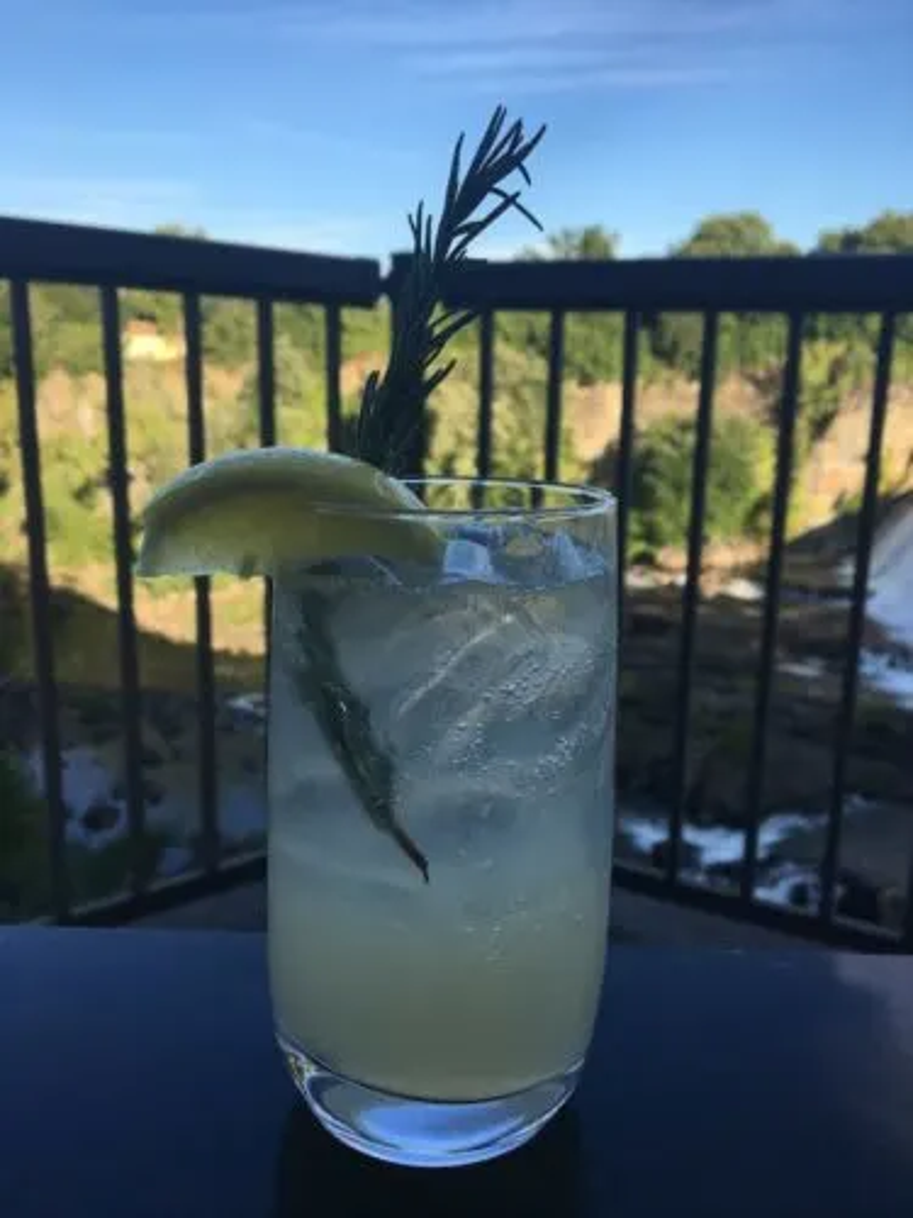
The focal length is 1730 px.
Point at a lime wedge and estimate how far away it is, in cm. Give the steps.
Position in the image: (278, 515)
Edge pixels: (144, 522), (422, 507)
Size in the image = √((422 − 144)² + (522 − 507)²) = 278 px
Physical size ≈ 5.5 cm
Depth = focal length × physical size ÷ size in the image = 1730 × 5.5 ÷ 278 = 34.2 cm
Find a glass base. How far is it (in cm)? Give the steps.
Position in the image: (422, 1116)
Edge pixels: (307, 1104), (541, 1126)
Size in the image = √((541 − 307)² + (1126 − 1104)²) = 235 px
Physical size ≈ 4.8 cm
Depth = focal length × physical size ÷ size in the image = 1730 × 4.8 ÷ 235 = 35.3 cm
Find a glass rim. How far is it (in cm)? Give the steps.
Position in the image: (529, 485)
Edge pixels: (315, 505), (614, 498)
Size in the image = √((614 − 315)² + (505 − 498)²) = 299 px
Physical size ≈ 6.6 cm
Depth = focal length × physical size ÷ size in the image = 1730 × 6.6 ÷ 299 = 38.2 cm
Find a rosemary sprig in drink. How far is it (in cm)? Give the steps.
Position in the image: (398, 437)
Edge pixels: (361, 802), (500, 108)
Size in the image = √((500 − 361)² + (802 − 108)²) = 708 px
Physical size ≈ 14.7 cm
Depth = focal length × physical size ÷ size in the image = 1730 × 14.7 ÷ 708 = 35.9 cm
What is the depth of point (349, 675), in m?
0.343
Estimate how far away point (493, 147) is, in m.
0.360
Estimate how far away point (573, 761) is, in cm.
36.3
